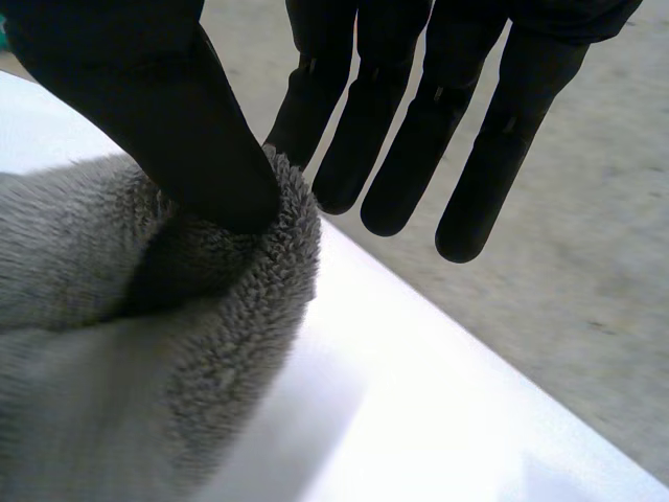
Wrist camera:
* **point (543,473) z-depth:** 36.3 centimetres
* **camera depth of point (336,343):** 36.7 centimetres
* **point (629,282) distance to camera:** 47.6 centimetres
